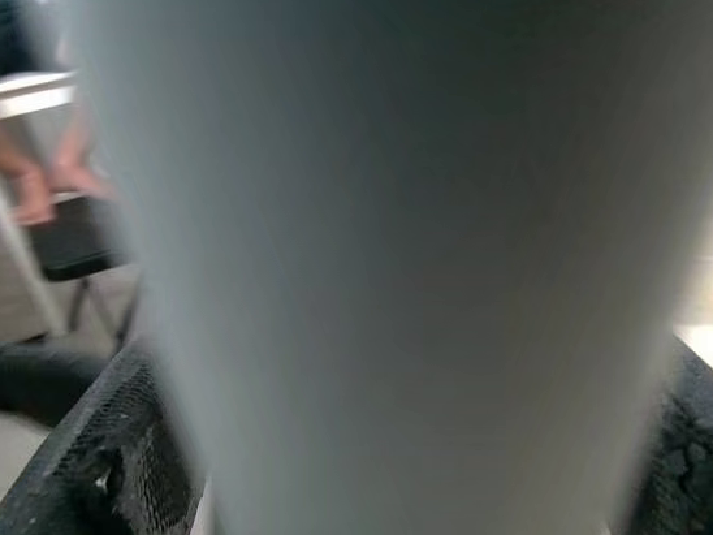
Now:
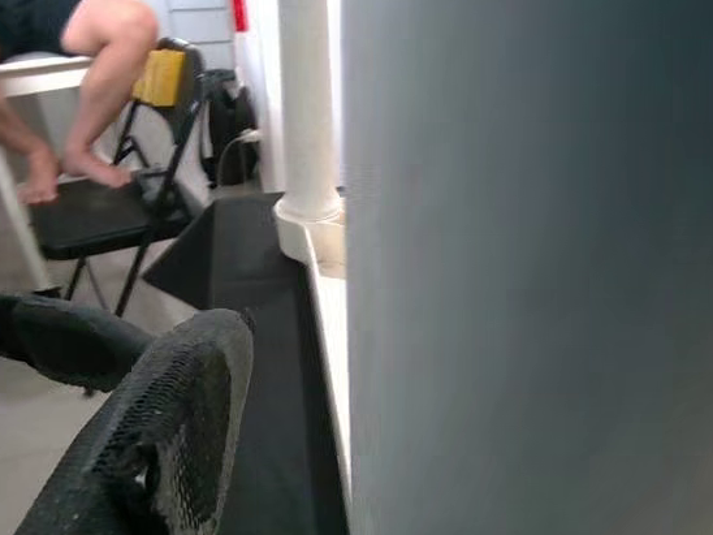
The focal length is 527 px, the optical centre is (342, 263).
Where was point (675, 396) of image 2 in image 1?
moved
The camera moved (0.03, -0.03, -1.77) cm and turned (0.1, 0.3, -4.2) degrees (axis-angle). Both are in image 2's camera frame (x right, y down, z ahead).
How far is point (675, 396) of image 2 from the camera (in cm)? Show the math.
In image 1: it moved, so can't triangulate
Estimated depth ≈ 7.0 cm
